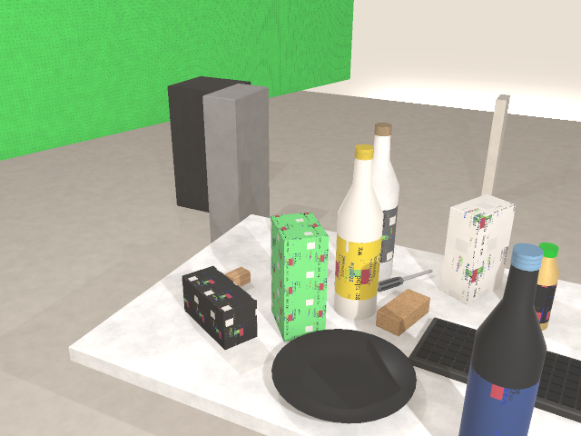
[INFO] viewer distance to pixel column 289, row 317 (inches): 37.1
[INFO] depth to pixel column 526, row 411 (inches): 25.8
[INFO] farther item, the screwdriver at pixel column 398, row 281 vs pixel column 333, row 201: pixel column 333, row 201
